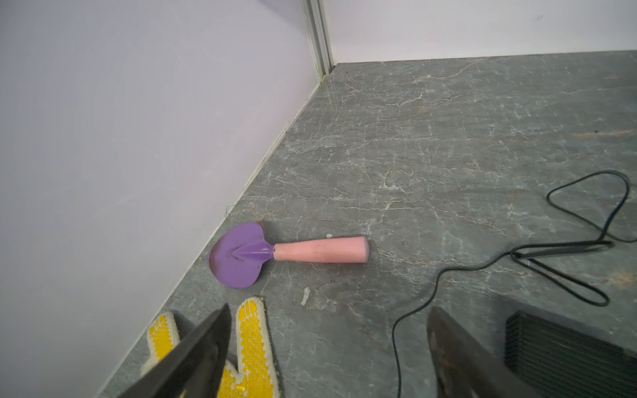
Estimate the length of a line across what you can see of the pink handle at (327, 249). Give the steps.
Actual size ~ 10.2 cm
Endpoints: (274, 249), (369, 249)
Apparent size = 369 - 274 = 95 px
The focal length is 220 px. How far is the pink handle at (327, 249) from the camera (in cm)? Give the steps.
Distance = focal length * actual size / apparent size = 220 * 10.2 / 95 = 23.6 cm
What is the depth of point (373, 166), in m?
0.32
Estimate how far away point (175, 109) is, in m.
0.30
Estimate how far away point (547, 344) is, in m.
0.16
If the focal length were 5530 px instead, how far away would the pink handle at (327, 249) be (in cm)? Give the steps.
Distance = focal length * actual size / apparent size = 5530 * 10.2 / 95 = 593.7 cm
